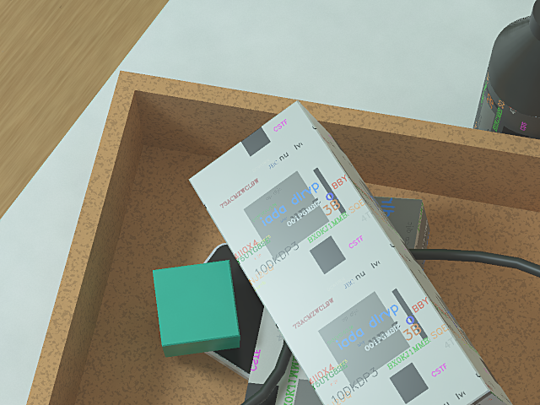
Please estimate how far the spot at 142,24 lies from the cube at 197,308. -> It comes to 97.6 cm.
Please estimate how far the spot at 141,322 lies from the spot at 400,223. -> It comes to 17.8 cm.
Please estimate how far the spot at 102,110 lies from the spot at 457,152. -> It comes to 25.2 cm.
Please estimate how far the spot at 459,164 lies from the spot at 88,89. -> It comes to 90.3 cm.
